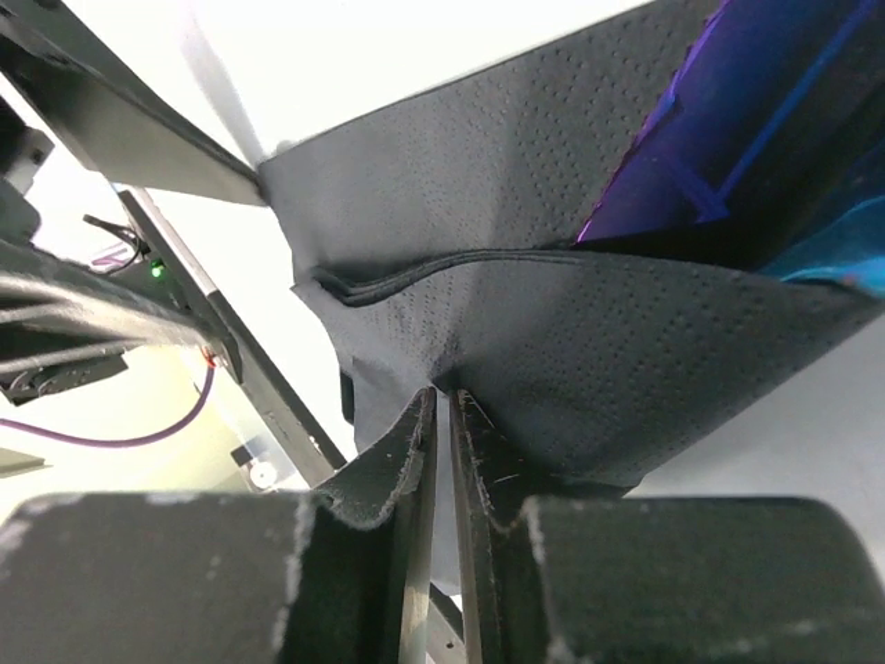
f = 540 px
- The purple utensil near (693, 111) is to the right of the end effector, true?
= yes
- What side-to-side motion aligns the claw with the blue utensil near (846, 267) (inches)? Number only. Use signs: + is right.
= 1.7
